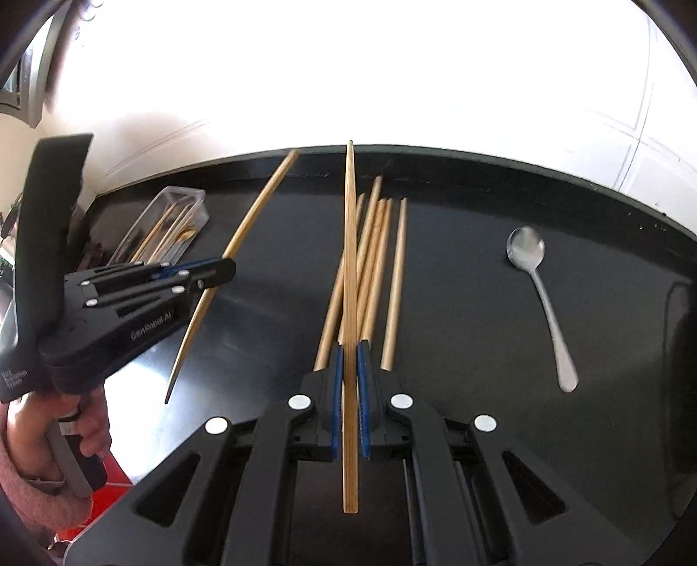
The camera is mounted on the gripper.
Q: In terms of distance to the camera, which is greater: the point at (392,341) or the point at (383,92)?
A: the point at (383,92)
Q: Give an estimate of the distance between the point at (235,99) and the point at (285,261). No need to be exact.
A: 32 centimetres
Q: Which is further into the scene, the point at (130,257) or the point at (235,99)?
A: the point at (130,257)
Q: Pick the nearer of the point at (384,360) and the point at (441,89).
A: the point at (384,360)
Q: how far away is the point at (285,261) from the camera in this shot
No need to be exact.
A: 28 centimetres
